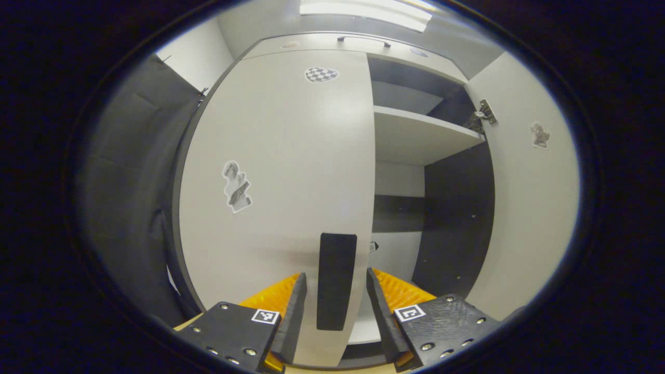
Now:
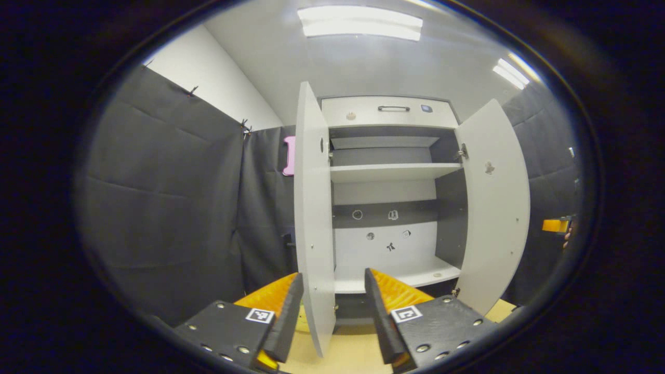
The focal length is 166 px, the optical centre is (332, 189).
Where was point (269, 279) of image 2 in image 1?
hidden
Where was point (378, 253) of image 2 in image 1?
hidden
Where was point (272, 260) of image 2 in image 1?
hidden
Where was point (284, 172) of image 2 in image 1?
hidden
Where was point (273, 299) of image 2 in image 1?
on the gripper
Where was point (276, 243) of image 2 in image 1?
hidden
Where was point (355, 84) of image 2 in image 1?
hidden
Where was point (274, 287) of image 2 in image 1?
on the gripper
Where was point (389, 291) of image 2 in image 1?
on the gripper
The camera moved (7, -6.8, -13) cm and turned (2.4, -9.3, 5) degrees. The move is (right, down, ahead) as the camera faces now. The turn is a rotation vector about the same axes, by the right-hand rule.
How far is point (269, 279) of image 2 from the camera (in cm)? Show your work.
Match in image 1: hidden, so can't triangulate
Estimated depth ≈ 82.2 cm
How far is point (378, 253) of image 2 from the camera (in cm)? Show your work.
Match in image 1: hidden, so can't triangulate
Estimated depth ≈ 67.7 cm
